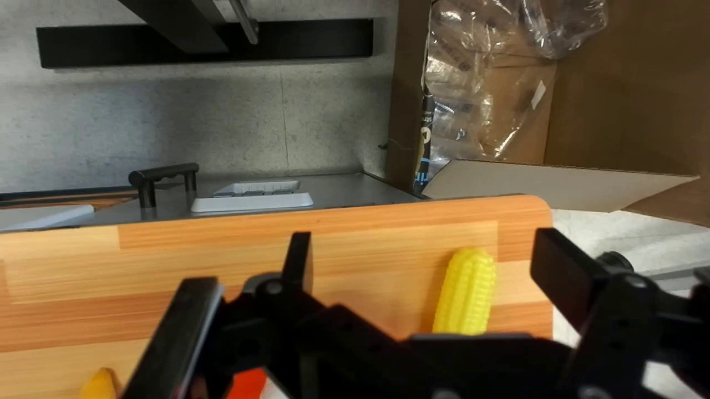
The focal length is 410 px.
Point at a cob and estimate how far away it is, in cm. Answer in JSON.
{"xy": [465, 290], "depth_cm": 26.4}
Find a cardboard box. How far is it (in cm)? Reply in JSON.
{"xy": [627, 82], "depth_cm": 65.3}
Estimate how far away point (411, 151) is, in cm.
56.4
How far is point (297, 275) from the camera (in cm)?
12.3
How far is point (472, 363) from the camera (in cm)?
8.9
